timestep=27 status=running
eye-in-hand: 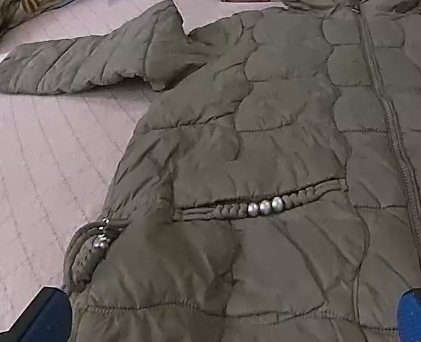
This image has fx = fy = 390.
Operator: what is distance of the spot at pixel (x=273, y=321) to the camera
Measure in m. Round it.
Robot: 0.22 m
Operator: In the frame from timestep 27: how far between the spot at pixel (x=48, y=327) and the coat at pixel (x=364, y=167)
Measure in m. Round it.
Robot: 0.27 m
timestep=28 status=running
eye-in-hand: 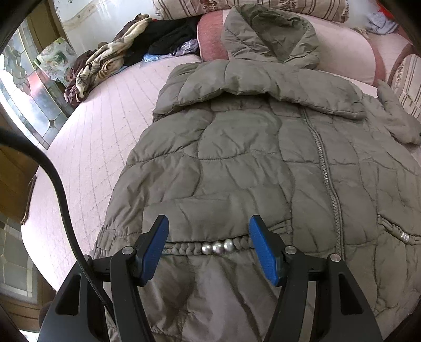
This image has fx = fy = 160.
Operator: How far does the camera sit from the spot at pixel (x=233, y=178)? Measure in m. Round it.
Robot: 0.16 m
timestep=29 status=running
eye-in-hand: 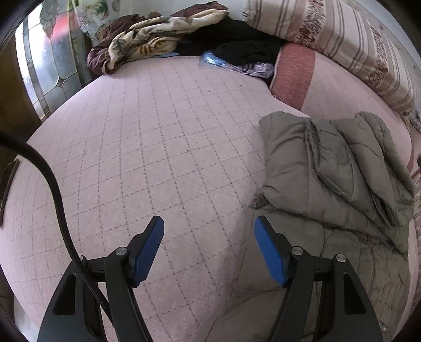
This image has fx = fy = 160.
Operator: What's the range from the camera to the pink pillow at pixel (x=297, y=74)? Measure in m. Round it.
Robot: 0.36 m
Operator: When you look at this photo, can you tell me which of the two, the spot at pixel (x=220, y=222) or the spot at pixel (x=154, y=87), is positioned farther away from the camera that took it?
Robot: the spot at pixel (x=154, y=87)
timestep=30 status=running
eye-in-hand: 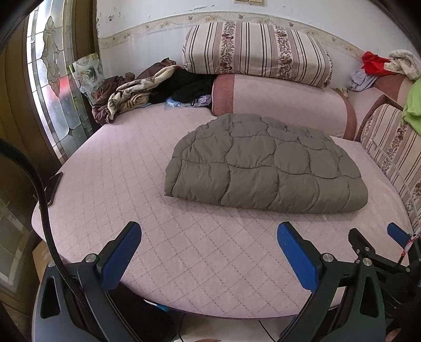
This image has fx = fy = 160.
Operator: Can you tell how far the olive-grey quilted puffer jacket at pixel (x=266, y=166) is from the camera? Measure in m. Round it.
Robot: 0.31 m
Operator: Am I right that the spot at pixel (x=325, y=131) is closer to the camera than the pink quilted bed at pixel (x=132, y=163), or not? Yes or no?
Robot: no
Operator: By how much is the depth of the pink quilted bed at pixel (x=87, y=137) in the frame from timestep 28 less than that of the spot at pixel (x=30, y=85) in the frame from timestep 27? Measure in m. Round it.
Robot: 0.24 m
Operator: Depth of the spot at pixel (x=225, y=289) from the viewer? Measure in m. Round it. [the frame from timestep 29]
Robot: 0.14 m
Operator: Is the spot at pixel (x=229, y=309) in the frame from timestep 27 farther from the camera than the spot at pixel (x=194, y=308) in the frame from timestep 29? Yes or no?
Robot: yes
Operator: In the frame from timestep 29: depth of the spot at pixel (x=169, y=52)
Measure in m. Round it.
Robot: 0.43 m
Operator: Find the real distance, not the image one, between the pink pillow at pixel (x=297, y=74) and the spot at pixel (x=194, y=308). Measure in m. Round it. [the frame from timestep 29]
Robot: 0.57 m
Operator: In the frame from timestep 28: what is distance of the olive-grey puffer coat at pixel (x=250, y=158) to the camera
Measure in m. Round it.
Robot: 0.17 m
